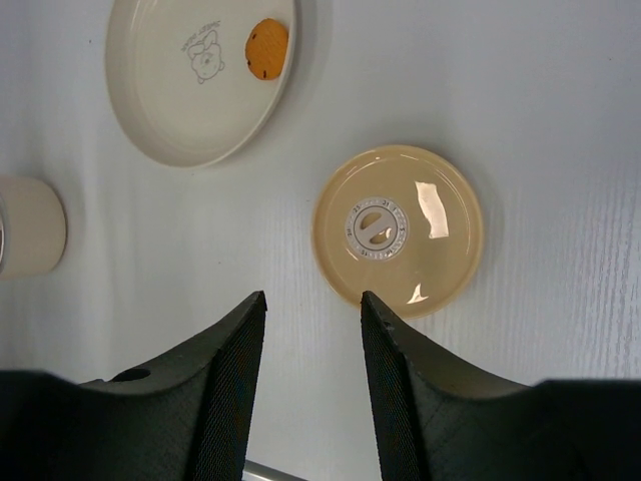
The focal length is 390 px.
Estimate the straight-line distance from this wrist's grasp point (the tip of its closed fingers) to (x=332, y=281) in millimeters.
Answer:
131

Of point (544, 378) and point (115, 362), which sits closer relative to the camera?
point (544, 378)

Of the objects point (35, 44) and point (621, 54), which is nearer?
point (621, 54)

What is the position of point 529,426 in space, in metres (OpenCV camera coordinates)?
(0.020, 0.018, 0.038)

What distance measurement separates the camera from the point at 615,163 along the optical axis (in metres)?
0.21

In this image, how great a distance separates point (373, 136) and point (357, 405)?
19.7 cm

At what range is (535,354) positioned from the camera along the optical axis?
0.24 meters

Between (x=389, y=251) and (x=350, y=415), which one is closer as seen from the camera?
(x=389, y=251)

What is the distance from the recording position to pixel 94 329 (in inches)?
16.80

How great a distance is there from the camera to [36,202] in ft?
1.34

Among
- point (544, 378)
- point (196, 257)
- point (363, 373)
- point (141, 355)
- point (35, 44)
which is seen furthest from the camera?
point (35, 44)

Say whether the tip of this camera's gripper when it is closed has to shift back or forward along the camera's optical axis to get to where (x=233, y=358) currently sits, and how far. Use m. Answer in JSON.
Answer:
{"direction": "back", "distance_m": 0.058}

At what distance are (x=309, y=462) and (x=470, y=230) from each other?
0.22m

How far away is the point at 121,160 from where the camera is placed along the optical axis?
38.9cm

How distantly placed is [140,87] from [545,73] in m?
0.33

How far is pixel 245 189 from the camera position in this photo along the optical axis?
325 mm

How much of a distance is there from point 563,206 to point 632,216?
0.03 meters

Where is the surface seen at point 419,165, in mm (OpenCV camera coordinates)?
(63, -50, 249)

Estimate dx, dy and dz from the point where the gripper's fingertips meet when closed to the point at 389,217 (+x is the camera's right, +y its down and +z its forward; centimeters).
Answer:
(4.9, -3.7, 11.3)

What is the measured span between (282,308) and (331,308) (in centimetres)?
4.3

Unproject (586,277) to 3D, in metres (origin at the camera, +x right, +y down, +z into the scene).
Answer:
(0.153, 0.019, 0.224)

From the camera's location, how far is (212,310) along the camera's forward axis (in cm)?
35.0

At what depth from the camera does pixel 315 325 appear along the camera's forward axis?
0.30 metres

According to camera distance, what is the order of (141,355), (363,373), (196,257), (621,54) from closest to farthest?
(621,54) < (363,373) < (196,257) < (141,355)

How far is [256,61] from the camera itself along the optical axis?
30.0 cm

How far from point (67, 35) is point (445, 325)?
47.4cm

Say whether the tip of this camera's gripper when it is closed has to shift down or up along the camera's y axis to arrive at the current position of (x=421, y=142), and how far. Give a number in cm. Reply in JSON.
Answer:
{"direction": "up", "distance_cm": 8.7}
